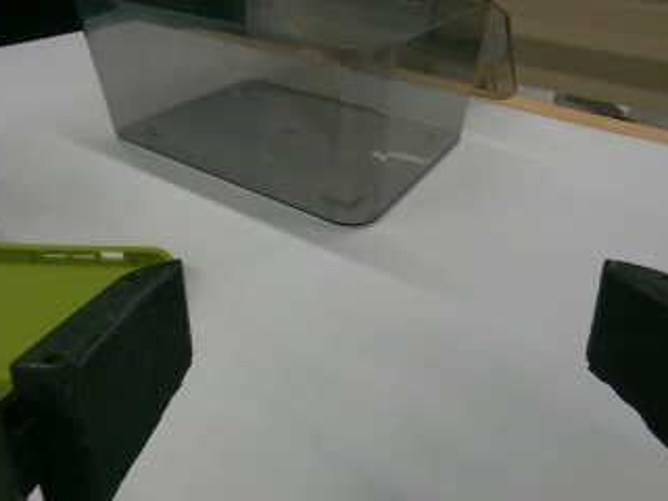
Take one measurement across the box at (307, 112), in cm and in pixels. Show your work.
True size ≈ 24.8 cm
Endpoints: (111, 112), (464, 112)
Size in the image = 464 − 111 = 353 px
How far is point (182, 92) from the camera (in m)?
0.27
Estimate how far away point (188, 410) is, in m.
0.17
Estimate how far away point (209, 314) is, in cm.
20.3
